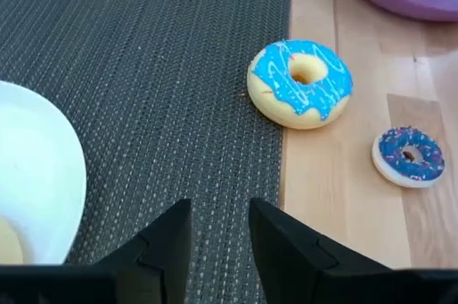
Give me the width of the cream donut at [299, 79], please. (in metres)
0.080 m
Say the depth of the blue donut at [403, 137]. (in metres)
0.213 m
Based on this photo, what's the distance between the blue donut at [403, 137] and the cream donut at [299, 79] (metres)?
0.088 m
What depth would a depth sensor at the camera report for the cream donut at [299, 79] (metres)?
0.235 m
